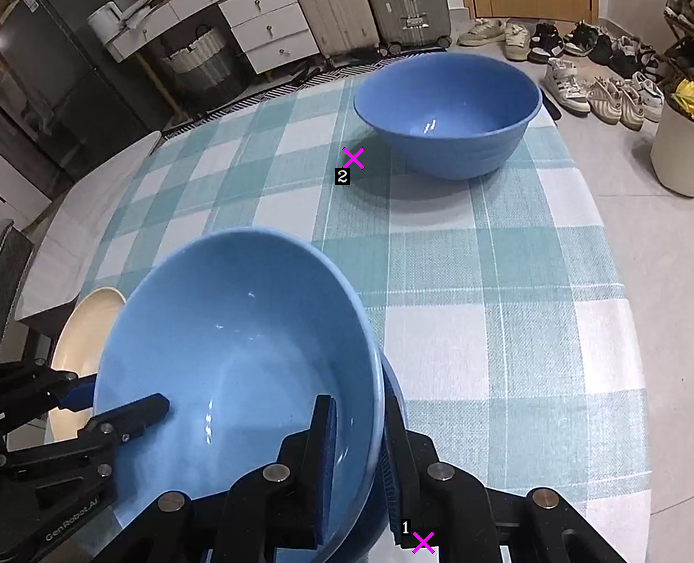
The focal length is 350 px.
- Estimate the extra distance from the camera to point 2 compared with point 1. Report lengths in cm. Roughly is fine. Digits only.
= 31
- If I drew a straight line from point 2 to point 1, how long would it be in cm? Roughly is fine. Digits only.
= 37
